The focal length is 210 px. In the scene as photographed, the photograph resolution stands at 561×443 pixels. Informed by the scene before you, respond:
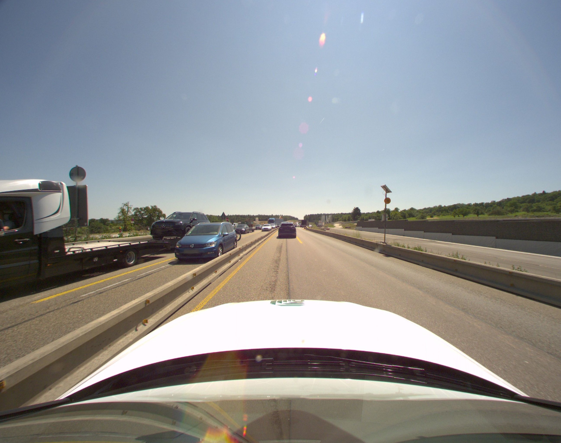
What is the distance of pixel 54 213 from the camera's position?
17.2 ft

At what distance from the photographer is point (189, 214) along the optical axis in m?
14.0

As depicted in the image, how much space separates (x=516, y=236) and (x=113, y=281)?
5168cm

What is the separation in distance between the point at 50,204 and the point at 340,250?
1113 centimetres

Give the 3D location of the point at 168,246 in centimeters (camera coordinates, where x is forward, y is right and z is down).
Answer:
(1008, -558, 123)

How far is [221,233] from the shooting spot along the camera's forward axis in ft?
32.4

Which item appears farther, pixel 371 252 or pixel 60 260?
pixel 371 252

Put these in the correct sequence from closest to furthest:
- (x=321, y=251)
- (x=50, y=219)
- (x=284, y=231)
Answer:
(x=50, y=219)
(x=321, y=251)
(x=284, y=231)

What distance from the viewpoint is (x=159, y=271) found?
6840 mm

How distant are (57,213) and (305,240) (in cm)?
1537

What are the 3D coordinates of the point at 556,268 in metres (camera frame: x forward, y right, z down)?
(17.86, 23.18, 4.10)

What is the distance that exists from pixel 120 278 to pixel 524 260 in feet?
110

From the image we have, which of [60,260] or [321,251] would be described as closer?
[60,260]

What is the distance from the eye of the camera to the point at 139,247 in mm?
8416

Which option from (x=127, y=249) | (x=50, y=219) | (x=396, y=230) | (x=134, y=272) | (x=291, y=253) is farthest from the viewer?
(x=396, y=230)

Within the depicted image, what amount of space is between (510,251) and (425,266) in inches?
1393

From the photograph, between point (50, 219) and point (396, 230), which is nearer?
point (50, 219)

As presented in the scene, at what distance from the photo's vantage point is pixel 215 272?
5.95 metres

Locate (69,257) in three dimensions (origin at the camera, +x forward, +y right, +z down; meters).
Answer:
(5.57, -5.72, 0.97)

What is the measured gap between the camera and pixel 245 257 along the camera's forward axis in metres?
9.08

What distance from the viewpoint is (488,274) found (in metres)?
5.38

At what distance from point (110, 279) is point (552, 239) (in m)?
49.3

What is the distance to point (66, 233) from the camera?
558 centimetres
